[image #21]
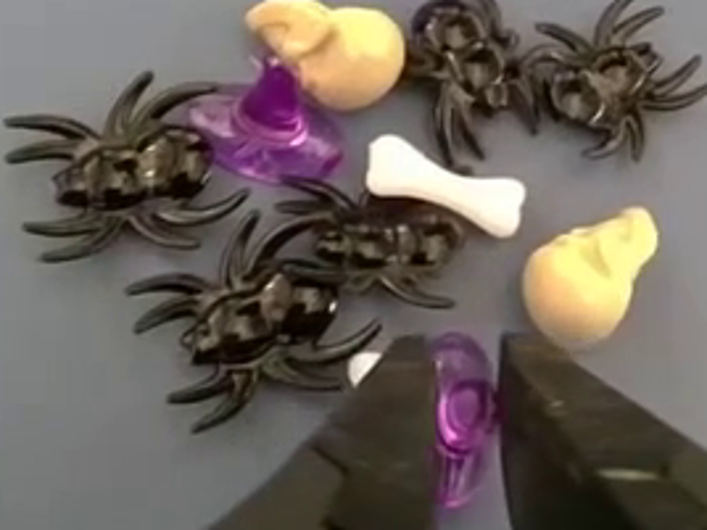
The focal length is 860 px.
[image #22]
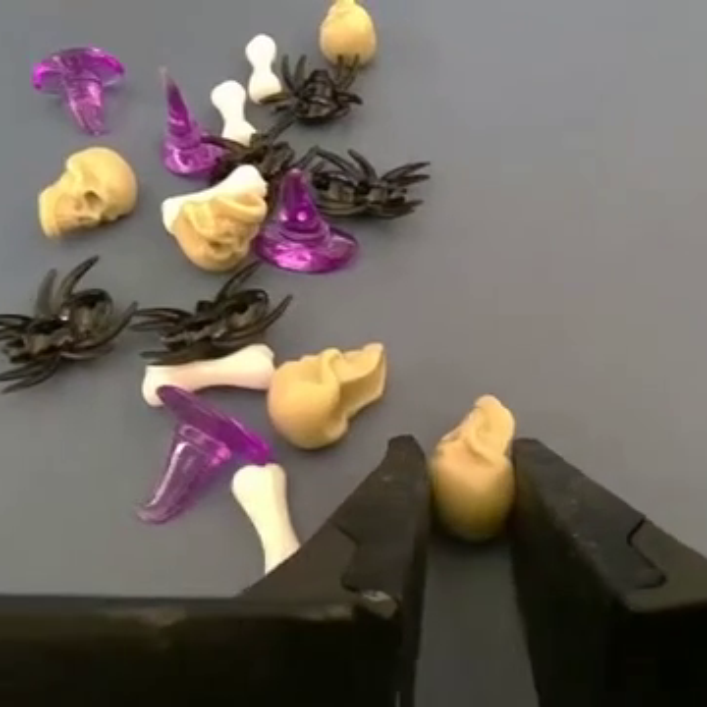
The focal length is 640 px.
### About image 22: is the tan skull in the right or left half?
left

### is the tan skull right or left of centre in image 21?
right

